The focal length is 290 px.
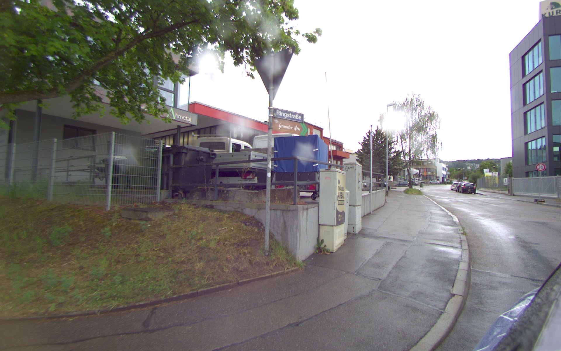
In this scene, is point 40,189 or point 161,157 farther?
point 40,189

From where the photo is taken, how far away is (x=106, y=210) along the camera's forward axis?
18.9 feet

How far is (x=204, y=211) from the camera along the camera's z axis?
5362mm

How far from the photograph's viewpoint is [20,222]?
602 centimetres

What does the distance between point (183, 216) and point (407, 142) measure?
132 ft

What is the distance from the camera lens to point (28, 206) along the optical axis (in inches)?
268

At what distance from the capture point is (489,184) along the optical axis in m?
46.2

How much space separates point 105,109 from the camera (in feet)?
28.0

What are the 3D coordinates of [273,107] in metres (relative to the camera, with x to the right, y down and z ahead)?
(-0.05, -0.94, 4.41)

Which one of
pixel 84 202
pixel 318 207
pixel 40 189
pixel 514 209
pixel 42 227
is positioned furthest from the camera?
pixel 514 209

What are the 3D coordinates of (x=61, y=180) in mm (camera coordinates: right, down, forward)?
(-4970, 181, 6699)

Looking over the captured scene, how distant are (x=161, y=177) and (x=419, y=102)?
136 feet

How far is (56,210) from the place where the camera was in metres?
6.18

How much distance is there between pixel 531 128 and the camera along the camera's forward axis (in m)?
40.9

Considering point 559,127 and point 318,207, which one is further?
point 559,127

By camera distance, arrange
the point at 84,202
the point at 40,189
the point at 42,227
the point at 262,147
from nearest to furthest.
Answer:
1. the point at 42,227
2. the point at 84,202
3. the point at 40,189
4. the point at 262,147

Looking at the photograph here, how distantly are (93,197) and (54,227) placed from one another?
276cm

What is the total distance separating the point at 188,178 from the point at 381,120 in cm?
4037

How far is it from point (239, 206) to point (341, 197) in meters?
1.88

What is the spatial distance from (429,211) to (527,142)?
132 feet

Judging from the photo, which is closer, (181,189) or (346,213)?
(346,213)

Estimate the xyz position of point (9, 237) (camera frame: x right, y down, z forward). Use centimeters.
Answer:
(-497, 117, 539)

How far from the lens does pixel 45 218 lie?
5.95m
